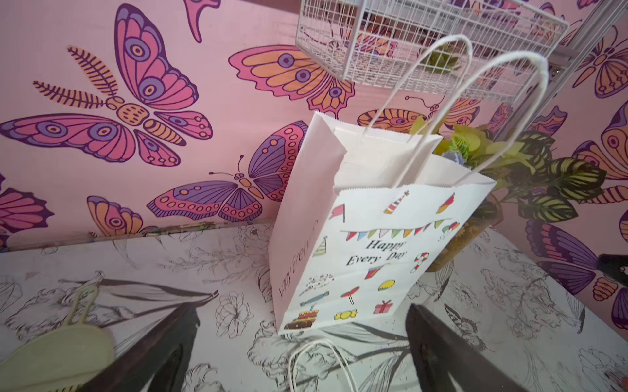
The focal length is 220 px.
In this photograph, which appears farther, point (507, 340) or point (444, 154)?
point (507, 340)

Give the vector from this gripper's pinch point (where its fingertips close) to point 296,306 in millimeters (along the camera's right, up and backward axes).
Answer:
(-9, -87, -188)

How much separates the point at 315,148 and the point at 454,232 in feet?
0.657

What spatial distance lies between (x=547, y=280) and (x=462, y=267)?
22.2 cm

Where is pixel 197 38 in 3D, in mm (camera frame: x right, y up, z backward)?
(-139, 188, -287)

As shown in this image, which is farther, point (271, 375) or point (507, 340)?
point (507, 340)

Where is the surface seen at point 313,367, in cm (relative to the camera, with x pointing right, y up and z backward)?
(1.4, -23.1, -30.9)

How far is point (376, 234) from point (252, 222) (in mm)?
335

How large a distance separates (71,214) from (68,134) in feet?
0.463

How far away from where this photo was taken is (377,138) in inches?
10.67

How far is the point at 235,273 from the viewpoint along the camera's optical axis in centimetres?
38.7

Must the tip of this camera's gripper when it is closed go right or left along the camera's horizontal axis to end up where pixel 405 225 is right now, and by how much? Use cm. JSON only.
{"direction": "right", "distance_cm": 10.6}

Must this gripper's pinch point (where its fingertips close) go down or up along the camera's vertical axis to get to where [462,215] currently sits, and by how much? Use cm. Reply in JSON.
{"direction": "up", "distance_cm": 2.5}

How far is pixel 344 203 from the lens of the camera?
0.177 meters

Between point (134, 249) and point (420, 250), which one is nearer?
point (420, 250)

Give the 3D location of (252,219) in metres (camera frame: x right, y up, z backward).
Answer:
(-0.119, -0.060, -0.506)

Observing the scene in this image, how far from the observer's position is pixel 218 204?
0.452 meters

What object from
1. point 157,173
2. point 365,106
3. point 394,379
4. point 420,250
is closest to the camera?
point 420,250

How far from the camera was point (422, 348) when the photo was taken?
0.284 ft

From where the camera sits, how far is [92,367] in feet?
0.859

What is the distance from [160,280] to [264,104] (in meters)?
0.314

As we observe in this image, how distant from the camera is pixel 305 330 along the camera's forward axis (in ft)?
1.125

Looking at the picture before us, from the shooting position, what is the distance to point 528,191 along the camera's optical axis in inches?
15.52

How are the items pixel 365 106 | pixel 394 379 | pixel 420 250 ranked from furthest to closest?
pixel 365 106 > pixel 394 379 > pixel 420 250

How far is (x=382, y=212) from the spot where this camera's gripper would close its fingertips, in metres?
0.136

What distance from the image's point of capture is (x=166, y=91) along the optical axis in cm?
31.1

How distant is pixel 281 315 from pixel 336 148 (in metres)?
0.225
